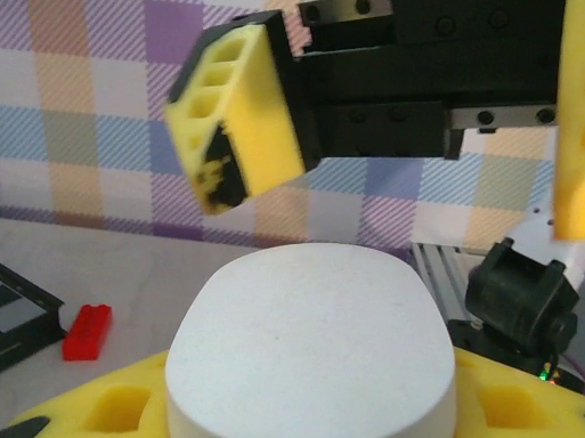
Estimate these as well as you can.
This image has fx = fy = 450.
line length the case at (x=311, y=364) to pixel (x=149, y=173) (centimeters) ... 73.6
pixel (x=446, y=76) / pixel (x=484, y=390) distance (centimeters) ... 11.2
depth reading for pixel (x=92, y=275) (centimeters) ... 59.3
pixel (x=446, y=76) observed depth (centimeters) ... 14.9
nearest to cam (pixel (x=447, y=59)|pixel (x=484, y=390)) ... pixel (x=484, y=390)
lens-to-case at (x=311, y=364) distance (centimeters) ... 6.1
pixel (x=92, y=275) ↔ pixel (x=423, y=118) distance (centimeters) ... 54.3
pixel (x=505, y=288) depth value (centimeters) ... 37.9
